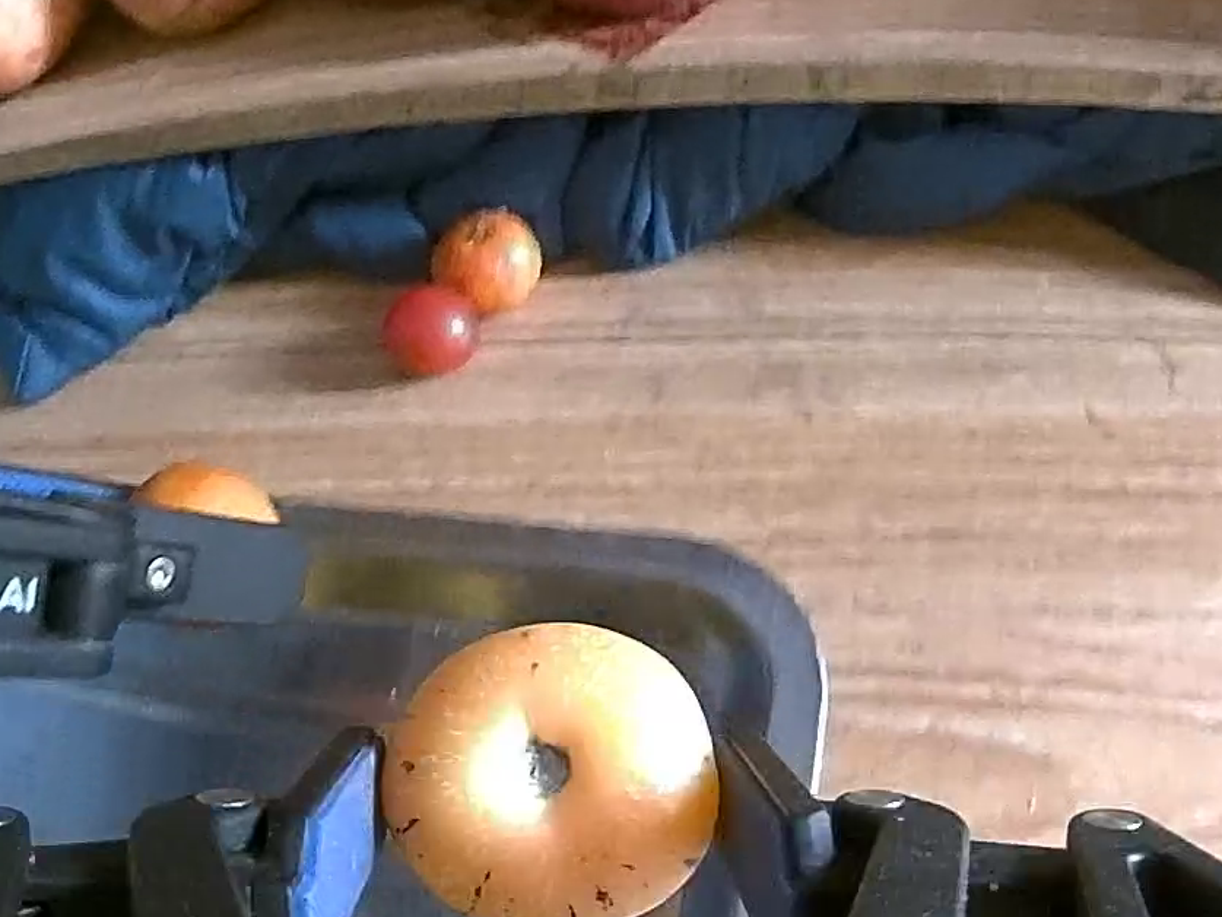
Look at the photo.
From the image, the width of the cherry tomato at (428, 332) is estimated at 25 mm.
